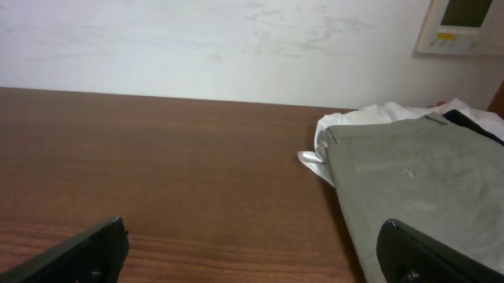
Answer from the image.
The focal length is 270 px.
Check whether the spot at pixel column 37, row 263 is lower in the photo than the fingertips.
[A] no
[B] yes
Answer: B
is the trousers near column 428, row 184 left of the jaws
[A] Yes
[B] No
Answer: B
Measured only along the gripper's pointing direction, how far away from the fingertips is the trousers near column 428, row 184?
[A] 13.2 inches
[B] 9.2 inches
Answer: B
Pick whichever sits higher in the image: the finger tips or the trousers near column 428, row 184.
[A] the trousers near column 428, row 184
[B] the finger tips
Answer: A
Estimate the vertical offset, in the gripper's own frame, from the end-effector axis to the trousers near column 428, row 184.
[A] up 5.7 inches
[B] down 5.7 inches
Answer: B
